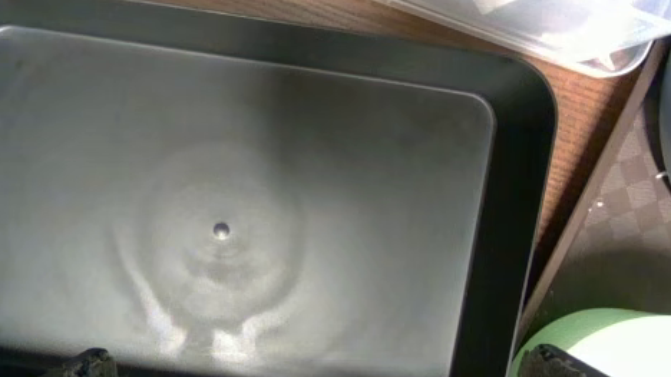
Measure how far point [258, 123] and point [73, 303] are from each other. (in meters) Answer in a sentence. The segment joining point [258, 123] and point [73, 303] has a length of 0.129 m.
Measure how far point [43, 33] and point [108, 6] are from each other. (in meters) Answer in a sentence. The segment joining point [43, 33] and point [108, 6] has a length of 0.053 m.
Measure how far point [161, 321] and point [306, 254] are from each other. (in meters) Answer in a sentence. The segment joining point [161, 321] and point [306, 254] has a length of 0.081 m.
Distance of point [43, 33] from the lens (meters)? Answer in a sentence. Along the camera's viewing axis, point [43, 33] is 0.217 m out.
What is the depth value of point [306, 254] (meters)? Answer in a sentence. As far as I can tell, point [306, 254] is 0.230 m from the camera.
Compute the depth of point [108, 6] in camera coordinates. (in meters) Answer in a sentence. The distance between the camera and point [108, 6] comes out to 0.190 m.
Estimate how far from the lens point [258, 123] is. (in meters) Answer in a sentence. Point [258, 123] appears at a camera distance of 0.225 m.
